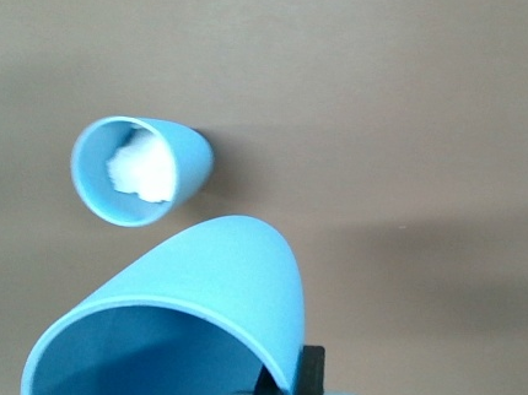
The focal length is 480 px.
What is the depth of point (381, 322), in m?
0.446
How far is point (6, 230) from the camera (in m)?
0.474
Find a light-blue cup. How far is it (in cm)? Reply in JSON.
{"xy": [181, 333], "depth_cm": 19.3}
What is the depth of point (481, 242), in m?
0.421
